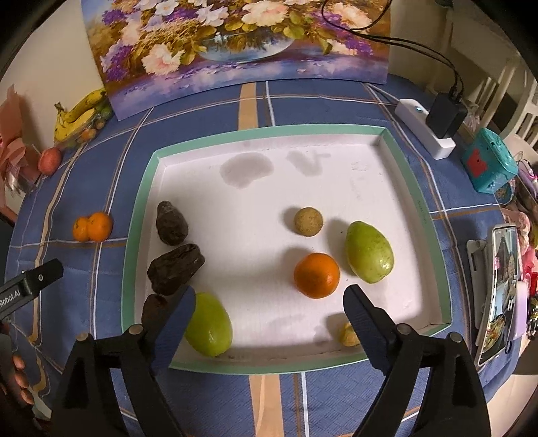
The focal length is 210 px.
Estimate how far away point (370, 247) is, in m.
0.141
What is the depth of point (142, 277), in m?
0.177
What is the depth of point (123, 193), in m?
0.230
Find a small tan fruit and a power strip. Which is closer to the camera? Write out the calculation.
Small tan fruit: at (308, 222), depth ≈ 16.6 cm
Power strip: at (425, 132), depth ≈ 21.5 cm
Comparison: 16.6 < 21.5
Answer: small tan fruit
